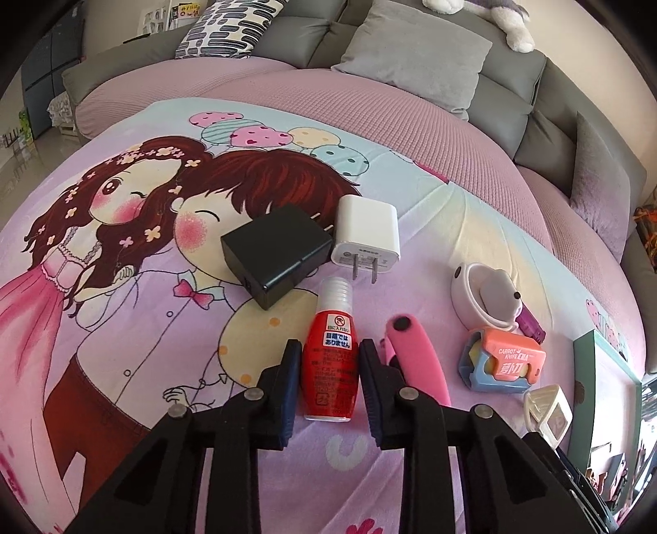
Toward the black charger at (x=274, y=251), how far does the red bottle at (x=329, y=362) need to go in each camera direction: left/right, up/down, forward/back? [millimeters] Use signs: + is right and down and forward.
(-28, -51, 21)
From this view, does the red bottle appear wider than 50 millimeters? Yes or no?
no
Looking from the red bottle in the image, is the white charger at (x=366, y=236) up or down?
up
